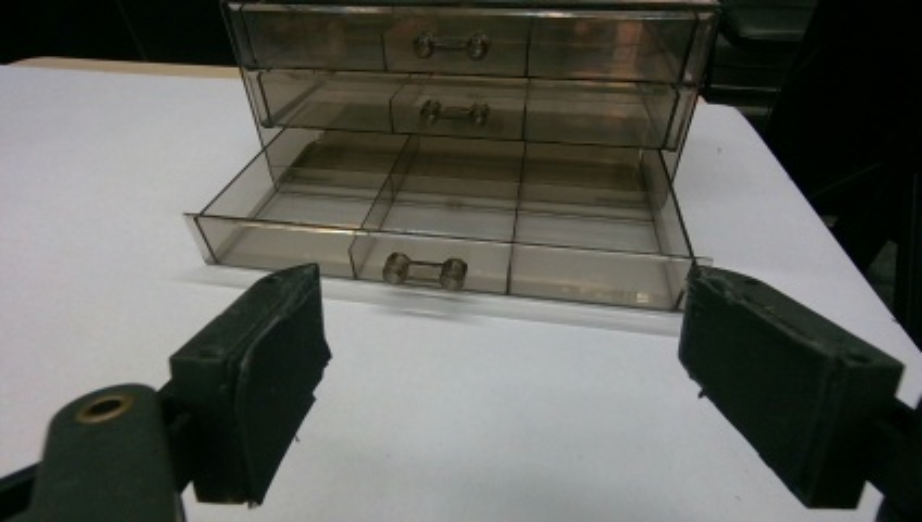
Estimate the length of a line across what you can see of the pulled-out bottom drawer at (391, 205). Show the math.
Real span: about 23.0 cm
Endpoints: (225, 191), (684, 232)
Apparent span = sqrt((684 - 225)^2 + (232 - 191)^2) = 461 px
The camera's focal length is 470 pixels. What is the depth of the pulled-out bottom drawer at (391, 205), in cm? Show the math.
Distance = focal length * real span / apparent span = 470 * 23.0 / 461 = 23.4 cm
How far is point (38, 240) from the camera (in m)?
0.25
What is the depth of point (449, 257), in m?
0.20
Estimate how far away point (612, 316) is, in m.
0.20
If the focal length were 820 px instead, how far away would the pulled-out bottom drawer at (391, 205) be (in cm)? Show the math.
Distance = focal length * real span / apparent span = 820 * 23.0 / 461 = 40.9 cm
